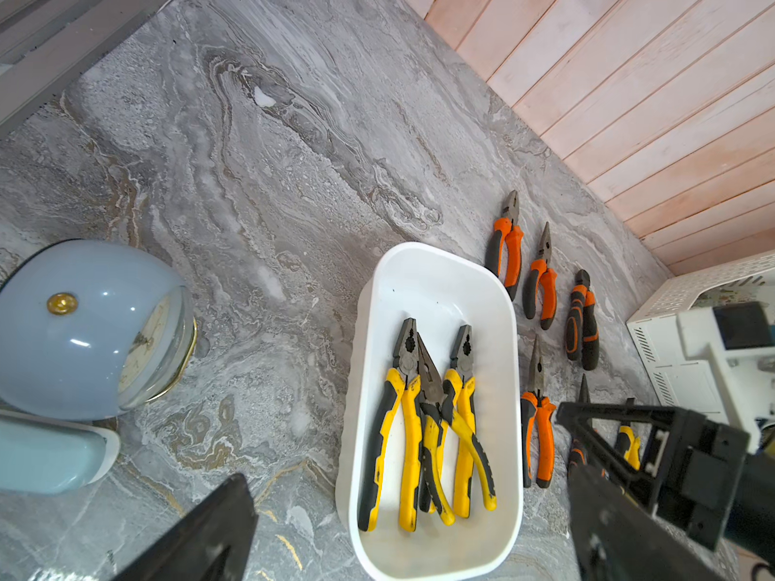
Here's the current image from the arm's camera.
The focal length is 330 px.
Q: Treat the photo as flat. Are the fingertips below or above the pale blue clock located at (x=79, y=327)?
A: below
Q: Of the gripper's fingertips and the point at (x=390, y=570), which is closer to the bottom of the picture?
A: the point at (x=390, y=570)
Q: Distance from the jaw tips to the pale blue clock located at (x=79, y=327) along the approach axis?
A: 6.0 centimetres
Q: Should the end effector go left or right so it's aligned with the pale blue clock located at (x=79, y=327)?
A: left
